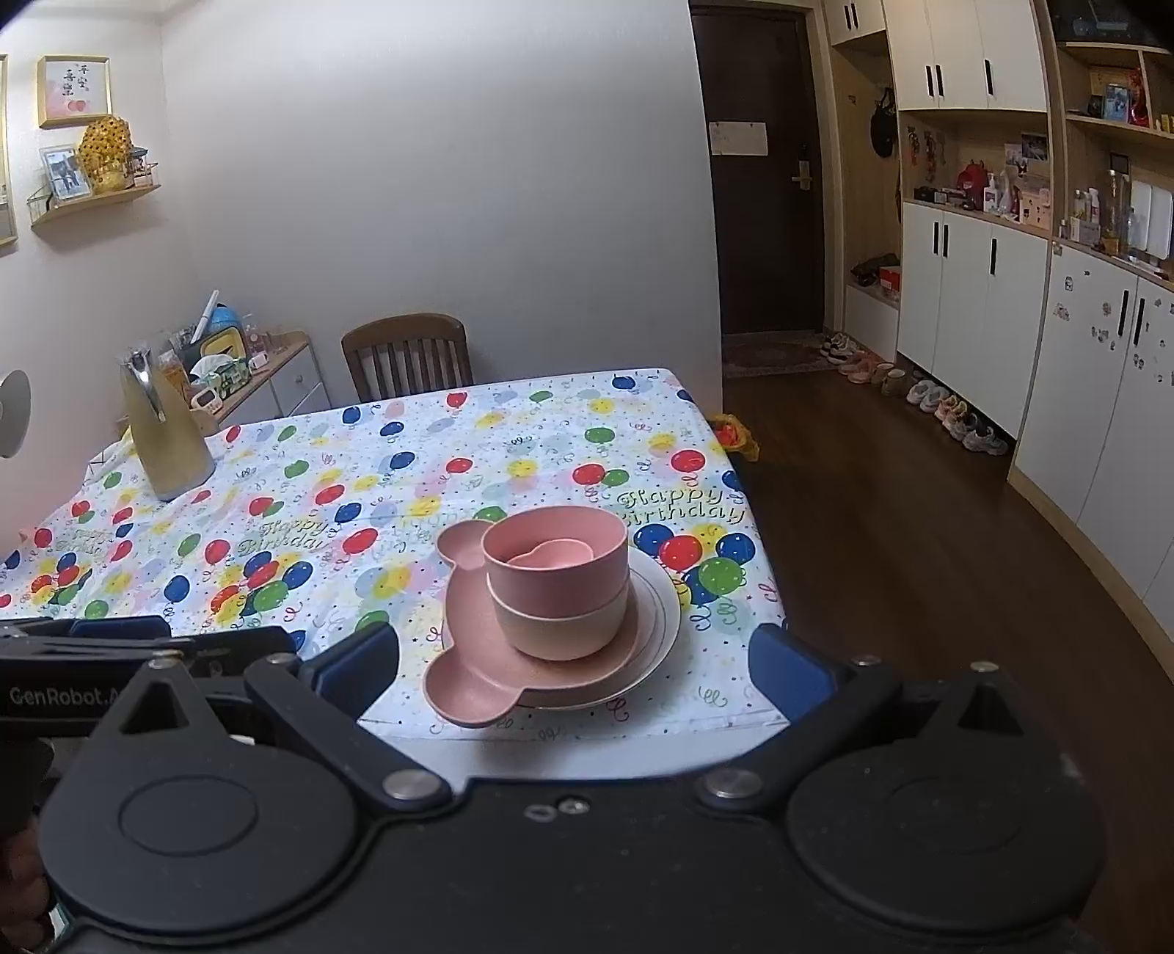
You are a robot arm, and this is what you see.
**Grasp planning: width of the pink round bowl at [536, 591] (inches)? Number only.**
3.8

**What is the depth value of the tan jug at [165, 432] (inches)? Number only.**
29.5

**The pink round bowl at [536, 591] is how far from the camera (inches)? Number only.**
14.2

